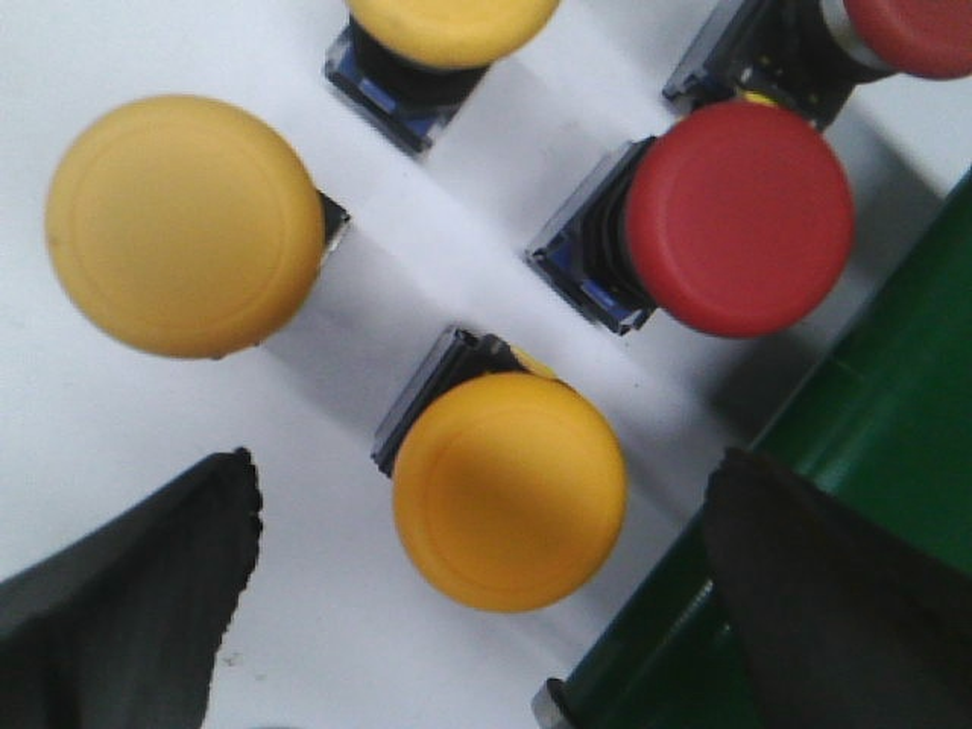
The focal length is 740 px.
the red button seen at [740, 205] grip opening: 3.7 centimetres
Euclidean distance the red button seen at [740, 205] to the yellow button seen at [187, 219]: 8.4 centimetres
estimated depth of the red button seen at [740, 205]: 12.0 centimetres
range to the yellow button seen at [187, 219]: 10.7 centimetres
